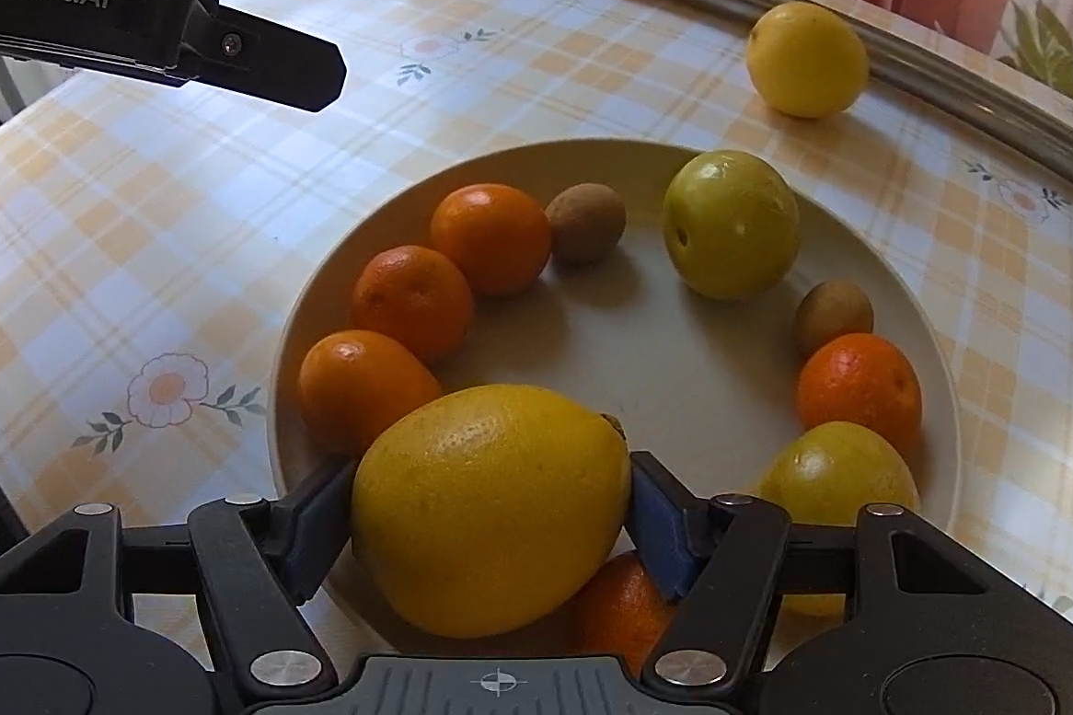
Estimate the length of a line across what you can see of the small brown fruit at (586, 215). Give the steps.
True size ≈ 2.6 cm
Endpoints: (582, 184), (593, 262)
Apparent size = sqrt((593 - 582)^2 + (262 - 184)^2) = 79 px
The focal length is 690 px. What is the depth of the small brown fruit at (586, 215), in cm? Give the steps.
Depth = focal length * true size / apparent size = 690 * 2.6 / 79 = 22.7 cm
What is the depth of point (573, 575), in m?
0.12
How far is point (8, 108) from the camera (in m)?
0.92
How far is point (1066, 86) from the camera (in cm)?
51.9
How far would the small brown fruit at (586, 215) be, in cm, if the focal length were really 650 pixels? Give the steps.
Depth = focal length * true size / apparent size = 650 * 2.6 / 79 = 21.4 cm
